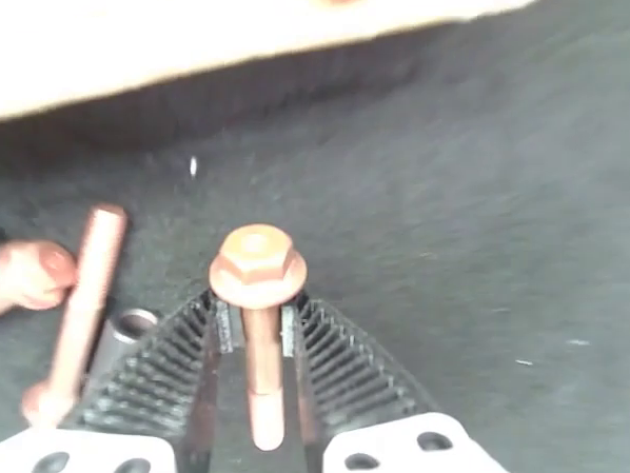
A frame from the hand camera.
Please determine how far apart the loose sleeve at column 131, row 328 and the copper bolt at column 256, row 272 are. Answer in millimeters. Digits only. 62
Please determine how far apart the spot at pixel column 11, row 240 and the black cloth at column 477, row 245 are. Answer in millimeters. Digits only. 135
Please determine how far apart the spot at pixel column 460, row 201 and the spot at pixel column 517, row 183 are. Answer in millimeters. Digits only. 16
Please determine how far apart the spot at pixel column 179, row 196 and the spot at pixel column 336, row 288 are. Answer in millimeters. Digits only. 54
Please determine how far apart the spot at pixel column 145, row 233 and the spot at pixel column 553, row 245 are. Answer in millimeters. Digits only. 121
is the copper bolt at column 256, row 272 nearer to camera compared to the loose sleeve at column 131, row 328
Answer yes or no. Yes
